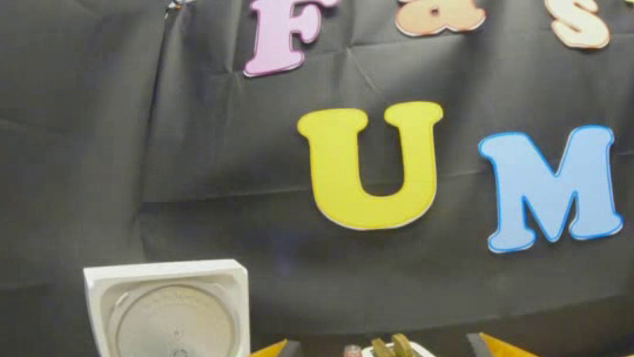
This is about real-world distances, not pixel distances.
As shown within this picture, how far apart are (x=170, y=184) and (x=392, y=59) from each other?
0.776 metres

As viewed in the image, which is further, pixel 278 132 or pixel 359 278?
pixel 278 132

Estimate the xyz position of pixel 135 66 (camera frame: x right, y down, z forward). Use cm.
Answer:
(-64.3, -42.8, 113.9)

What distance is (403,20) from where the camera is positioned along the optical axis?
3.292 ft

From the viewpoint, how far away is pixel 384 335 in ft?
2.793

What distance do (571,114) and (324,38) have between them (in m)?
0.759

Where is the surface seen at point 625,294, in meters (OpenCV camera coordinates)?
(0.771, 0.348, 0.674)

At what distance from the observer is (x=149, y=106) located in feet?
3.961

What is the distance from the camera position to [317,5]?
1.118 metres

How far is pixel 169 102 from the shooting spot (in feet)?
3.876

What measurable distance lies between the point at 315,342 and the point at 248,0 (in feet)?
4.192

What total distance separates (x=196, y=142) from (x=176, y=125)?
0.392 ft

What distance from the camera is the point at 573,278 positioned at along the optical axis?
735 millimetres

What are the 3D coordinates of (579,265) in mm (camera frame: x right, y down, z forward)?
(638, 253, 736)

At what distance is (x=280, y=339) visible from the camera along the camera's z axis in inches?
36.18

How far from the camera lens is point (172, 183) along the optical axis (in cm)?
109.2

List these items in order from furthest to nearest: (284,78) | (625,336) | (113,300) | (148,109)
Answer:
1. (148,109)
2. (284,78)
3. (625,336)
4. (113,300)

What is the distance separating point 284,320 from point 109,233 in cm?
57.4

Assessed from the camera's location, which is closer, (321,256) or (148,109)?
(321,256)

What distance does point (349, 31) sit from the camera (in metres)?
1.051

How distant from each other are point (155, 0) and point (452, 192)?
1.334m

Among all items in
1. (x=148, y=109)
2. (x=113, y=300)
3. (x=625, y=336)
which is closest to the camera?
(x=113, y=300)
